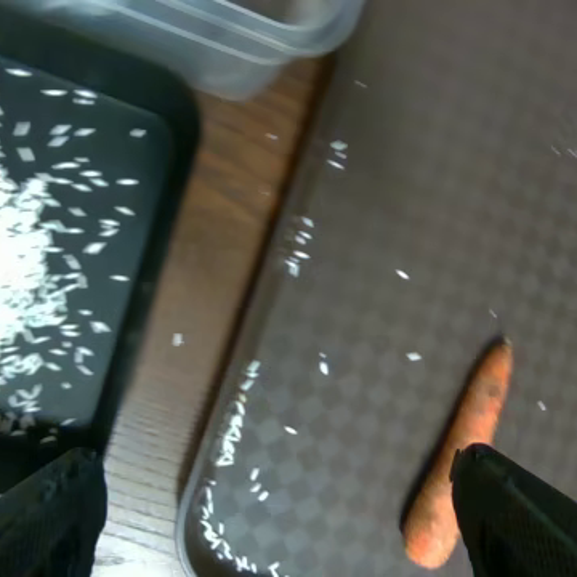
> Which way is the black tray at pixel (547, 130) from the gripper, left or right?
right
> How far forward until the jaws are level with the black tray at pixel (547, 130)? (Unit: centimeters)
about 25 centimeters
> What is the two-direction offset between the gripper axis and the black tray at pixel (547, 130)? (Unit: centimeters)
16 centimeters right, then 2 centimeters up
